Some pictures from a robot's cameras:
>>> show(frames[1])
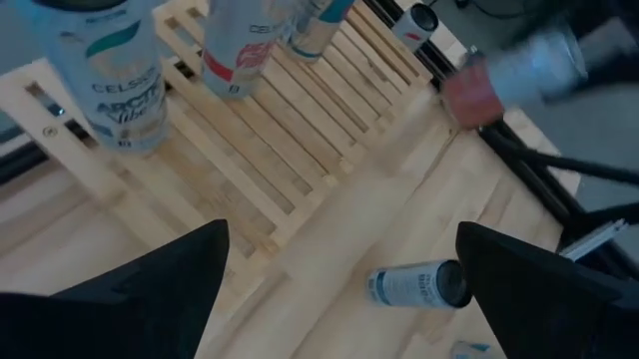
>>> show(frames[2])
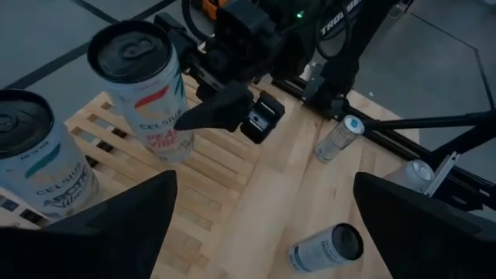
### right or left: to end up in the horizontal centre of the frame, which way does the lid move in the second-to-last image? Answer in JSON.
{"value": "left"}

